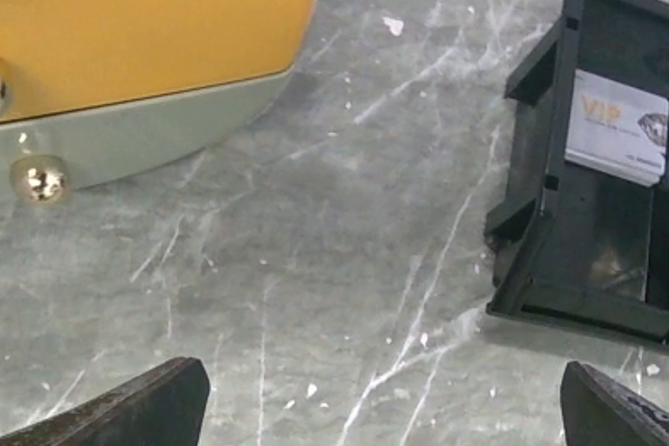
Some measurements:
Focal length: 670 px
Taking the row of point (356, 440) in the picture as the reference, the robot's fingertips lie above it.
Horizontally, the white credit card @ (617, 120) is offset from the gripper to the right.
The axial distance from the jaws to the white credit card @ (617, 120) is 0.27 m.
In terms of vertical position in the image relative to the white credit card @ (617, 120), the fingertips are further down.
